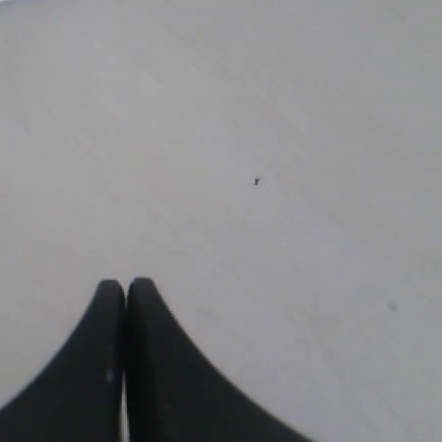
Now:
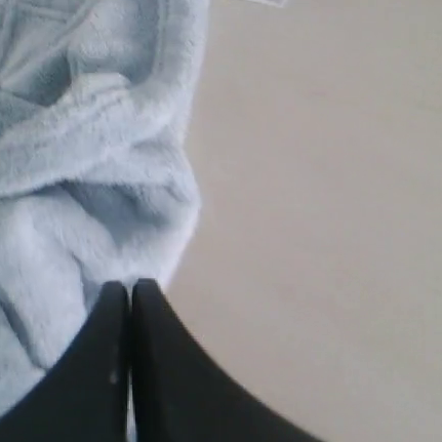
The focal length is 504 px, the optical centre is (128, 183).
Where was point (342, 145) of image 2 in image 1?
out of view
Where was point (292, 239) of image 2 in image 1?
out of view
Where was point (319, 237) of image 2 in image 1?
out of view
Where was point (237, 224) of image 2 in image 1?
out of view
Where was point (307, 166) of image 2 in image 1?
out of view
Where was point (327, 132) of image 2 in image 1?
out of view
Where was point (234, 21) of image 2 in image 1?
out of view
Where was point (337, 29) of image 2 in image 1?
out of view
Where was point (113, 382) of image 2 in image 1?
on the gripper
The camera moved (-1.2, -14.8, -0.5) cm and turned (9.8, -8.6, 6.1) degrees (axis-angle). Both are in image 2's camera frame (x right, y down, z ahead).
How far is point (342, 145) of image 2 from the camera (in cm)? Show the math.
Same point in image 1: out of view, so can't triangulate
Estimated depth ≈ 22.7 cm
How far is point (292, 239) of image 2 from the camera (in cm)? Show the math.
Same point in image 1: out of view, so can't triangulate
Estimated depth ≈ 22.8 cm
